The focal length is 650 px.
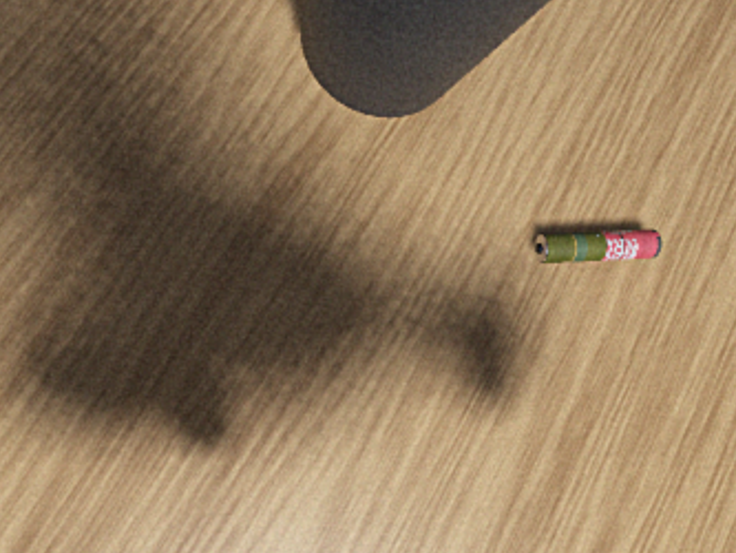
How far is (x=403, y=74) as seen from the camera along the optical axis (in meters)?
0.185

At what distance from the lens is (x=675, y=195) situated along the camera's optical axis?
0.245 m

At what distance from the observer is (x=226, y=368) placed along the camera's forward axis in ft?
0.666

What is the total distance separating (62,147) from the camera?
0.205 metres

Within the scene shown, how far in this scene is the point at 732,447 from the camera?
0.231 meters

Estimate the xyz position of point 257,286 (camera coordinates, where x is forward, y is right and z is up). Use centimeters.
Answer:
(20.9, -3.5, -0.3)

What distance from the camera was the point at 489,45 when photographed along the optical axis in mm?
172

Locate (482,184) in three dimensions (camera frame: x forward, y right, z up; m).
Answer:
(0.230, 0.041, 0.033)

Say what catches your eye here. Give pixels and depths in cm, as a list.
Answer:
- battery (597,246): 22.3 cm

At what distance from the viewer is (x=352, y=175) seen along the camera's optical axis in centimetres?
22.2

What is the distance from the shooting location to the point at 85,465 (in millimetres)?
191
